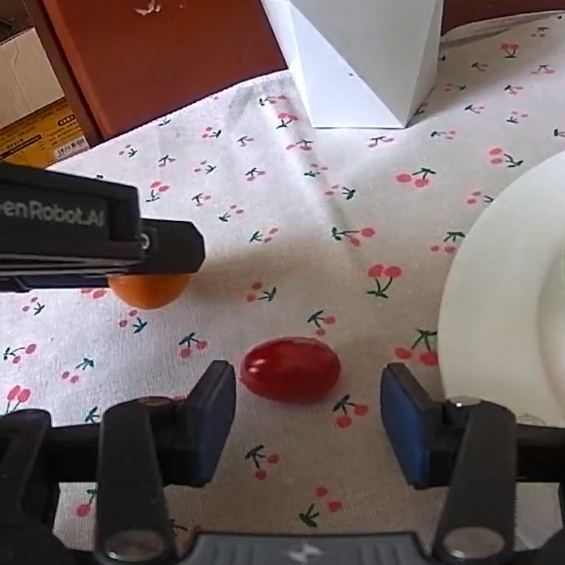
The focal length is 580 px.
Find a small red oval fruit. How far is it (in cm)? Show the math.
Location: (291, 370)
Edge pixels: (289, 337), (289, 402)
Span in pixels = 402 - 337 = 65 px
Actual span ≈ 2.0 cm
Depth = focal length * actual span / span in pixels = 580 * 2.0 / 65 = 17.8 cm
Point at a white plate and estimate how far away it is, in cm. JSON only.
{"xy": [519, 342], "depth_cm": 16.2}
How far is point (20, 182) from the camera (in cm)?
10.6
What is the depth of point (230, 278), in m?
0.234
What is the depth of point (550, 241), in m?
0.190
